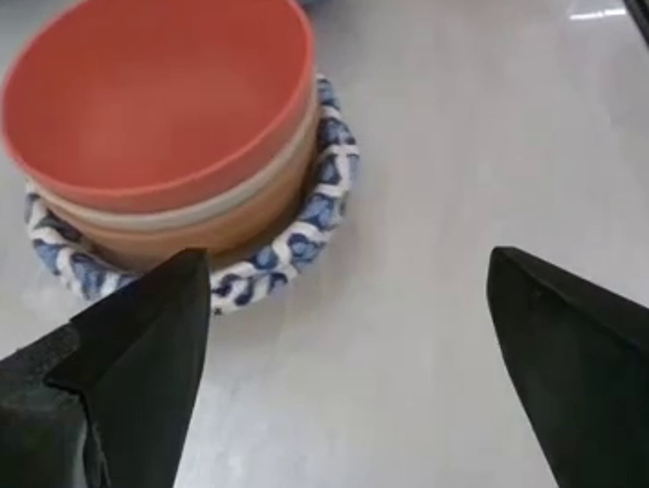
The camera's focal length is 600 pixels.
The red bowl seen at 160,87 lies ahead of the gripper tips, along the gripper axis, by 261 mm.
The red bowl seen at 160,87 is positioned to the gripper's left.
